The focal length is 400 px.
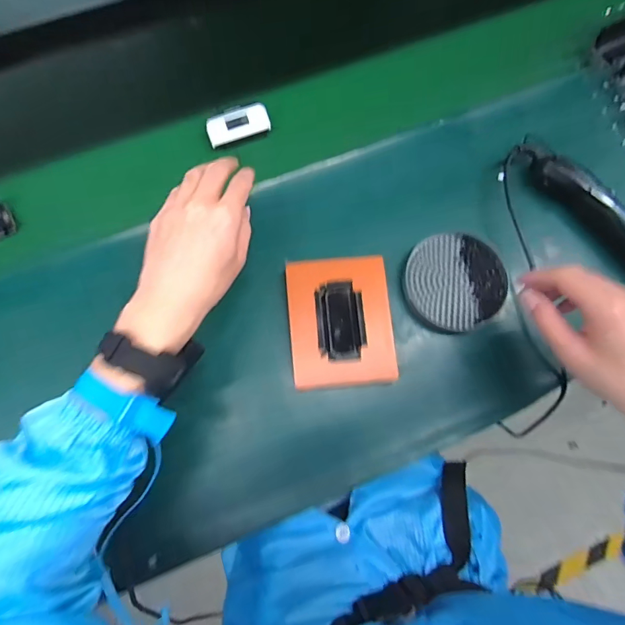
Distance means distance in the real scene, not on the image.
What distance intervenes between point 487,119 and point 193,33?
0.46m

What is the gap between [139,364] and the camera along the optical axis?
0.995 ft

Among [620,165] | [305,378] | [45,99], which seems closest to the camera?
[305,378]

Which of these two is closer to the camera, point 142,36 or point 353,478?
point 353,478

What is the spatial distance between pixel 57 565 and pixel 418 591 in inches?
14.71

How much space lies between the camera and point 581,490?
1.00 m

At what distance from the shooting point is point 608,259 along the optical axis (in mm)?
475

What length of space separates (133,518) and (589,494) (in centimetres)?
107.2

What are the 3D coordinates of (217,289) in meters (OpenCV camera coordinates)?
(-0.079, -0.019, 0.334)

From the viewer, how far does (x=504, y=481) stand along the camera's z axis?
3.618 feet

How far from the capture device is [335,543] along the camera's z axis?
0.51m

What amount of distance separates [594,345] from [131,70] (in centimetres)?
71.2

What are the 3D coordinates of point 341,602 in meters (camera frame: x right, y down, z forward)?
(0.034, 0.340, 0.473)

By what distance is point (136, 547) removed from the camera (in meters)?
0.40

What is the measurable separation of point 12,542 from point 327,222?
1.302 ft

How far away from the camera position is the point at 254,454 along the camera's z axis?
0.46 metres

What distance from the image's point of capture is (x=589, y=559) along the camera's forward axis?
3.308 ft

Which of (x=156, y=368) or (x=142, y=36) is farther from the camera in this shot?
(x=142, y=36)

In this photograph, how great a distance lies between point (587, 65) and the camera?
0.53 m

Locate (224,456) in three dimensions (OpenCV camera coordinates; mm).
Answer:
(-99, 162, 451)

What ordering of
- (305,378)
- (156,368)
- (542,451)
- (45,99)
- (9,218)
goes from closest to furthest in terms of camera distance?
1. (156,368)
2. (305,378)
3. (9,218)
4. (45,99)
5. (542,451)

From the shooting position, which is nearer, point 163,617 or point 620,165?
point 163,617

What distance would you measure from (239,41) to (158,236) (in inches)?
18.62
